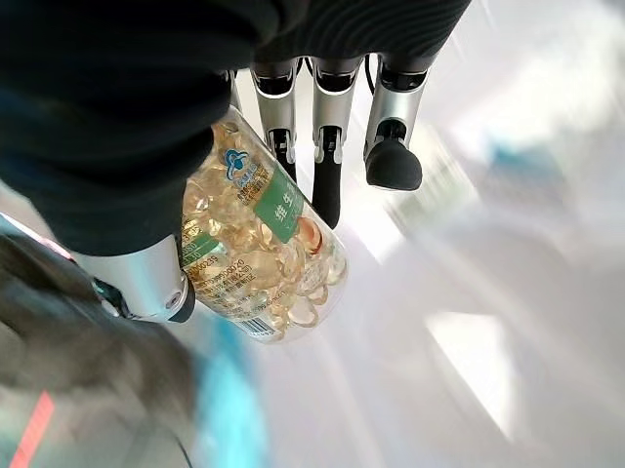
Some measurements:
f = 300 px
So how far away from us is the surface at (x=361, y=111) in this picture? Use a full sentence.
The distance from the camera to the surface at (x=361, y=111) is 10.2 in.

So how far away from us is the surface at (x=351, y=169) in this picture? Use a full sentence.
The distance from the camera to the surface at (x=351, y=169) is 11.1 in.

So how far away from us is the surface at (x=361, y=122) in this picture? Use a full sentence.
The distance from the camera to the surface at (x=361, y=122) is 10.3 in.

